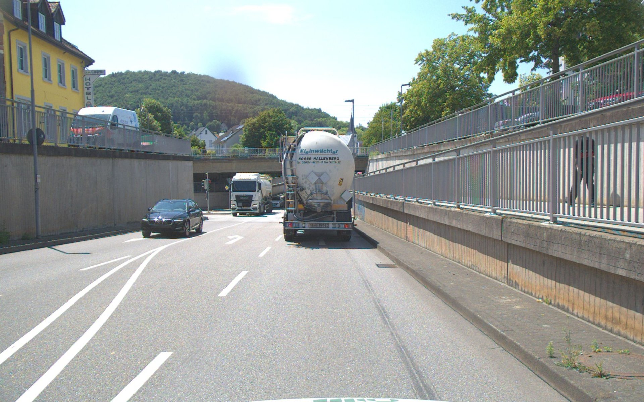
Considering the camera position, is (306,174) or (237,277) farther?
(306,174)

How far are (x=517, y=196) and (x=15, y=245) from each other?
14676 mm

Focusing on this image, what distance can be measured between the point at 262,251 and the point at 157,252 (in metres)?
3.02

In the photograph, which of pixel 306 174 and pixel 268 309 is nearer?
pixel 268 309

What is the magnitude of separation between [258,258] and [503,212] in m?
6.47

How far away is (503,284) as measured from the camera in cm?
877

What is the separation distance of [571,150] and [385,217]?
1745cm

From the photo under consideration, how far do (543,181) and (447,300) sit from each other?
2192mm

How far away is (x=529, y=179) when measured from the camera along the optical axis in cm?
812

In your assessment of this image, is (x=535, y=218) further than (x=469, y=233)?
No

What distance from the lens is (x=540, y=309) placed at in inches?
271

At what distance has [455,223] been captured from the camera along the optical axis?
11788 mm

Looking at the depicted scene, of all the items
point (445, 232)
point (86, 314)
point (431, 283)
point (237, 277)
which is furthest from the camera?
point (445, 232)

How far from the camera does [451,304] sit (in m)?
8.17

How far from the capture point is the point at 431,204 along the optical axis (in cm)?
1558

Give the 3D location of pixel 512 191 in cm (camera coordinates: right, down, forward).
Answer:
(299, -10, 874)

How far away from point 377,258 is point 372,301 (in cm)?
637

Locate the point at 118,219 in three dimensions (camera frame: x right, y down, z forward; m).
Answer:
(-10.07, 0.99, 26.08)

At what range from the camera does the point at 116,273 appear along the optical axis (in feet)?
36.5

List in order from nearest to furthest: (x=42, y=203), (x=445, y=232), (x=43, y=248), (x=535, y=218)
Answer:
(x=535, y=218), (x=445, y=232), (x=43, y=248), (x=42, y=203)

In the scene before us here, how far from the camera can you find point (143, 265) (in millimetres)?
12284

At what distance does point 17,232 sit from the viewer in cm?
1722

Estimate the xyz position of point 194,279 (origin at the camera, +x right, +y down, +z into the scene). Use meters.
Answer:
(-2.53, 1.48, 10.29)
